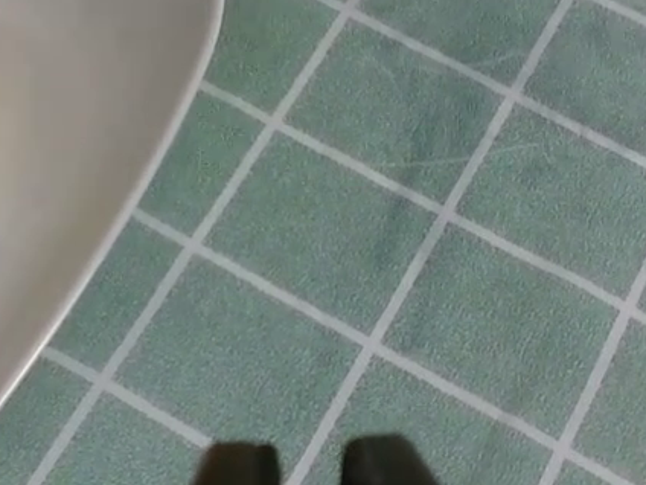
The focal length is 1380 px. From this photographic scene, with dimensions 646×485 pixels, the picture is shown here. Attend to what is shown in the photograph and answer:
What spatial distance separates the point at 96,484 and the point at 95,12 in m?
0.11

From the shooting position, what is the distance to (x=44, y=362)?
29.9cm

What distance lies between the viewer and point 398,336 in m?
0.31

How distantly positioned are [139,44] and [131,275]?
0.06 meters

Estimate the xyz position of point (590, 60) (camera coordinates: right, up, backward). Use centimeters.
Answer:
(6.7, 4.6, -35.2)

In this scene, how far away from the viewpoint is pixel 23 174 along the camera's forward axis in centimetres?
31.5

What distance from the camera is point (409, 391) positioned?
30.7 cm

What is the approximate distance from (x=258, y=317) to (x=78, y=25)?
0.277 ft

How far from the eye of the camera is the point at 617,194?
336 mm

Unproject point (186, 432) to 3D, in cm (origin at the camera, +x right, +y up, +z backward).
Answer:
(-2.9, -4.1, -29.7)

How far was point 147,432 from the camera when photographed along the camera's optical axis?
295mm

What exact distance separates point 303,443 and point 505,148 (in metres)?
0.09

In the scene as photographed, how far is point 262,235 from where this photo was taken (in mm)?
319

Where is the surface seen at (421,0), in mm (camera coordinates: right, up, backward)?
(25, 62, -353)

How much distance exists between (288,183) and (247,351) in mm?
43

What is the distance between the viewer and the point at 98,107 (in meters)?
0.32

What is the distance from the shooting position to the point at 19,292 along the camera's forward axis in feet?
0.99
